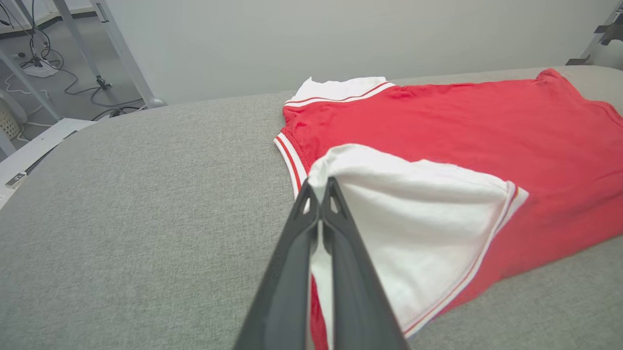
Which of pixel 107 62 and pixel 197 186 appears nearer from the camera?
pixel 197 186

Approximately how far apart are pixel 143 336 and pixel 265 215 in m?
0.107

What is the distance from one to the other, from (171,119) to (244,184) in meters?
0.165

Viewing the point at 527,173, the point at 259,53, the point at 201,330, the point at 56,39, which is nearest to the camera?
the point at 201,330

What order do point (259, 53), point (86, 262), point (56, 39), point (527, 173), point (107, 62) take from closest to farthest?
point (86, 262)
point (527, 173)
point (259, 53)
point (107, 62)
point (56, 39)

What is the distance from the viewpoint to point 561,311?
14.2 cm

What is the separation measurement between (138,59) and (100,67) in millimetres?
1164

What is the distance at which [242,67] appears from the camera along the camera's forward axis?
47.6 centimetres

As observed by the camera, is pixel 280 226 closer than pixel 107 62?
Yes

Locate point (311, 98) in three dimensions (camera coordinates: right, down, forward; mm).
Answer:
(1, -90, 311)

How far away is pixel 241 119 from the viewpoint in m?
0.291

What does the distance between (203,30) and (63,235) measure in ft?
1.229

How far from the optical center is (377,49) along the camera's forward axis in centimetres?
49.7

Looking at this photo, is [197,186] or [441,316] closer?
[441,316]

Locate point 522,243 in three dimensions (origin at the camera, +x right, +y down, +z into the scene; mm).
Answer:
(159, 57, 173)

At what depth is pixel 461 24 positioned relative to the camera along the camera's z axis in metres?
0.484

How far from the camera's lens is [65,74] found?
1.178m

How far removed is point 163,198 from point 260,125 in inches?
4.95

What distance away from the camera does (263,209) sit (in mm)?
198

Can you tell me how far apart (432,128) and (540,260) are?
0.507ft

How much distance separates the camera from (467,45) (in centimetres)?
52.2

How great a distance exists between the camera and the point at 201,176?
0.225 meters

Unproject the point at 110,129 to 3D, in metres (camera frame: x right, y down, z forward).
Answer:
(-0.258, -0.049, 0.299)
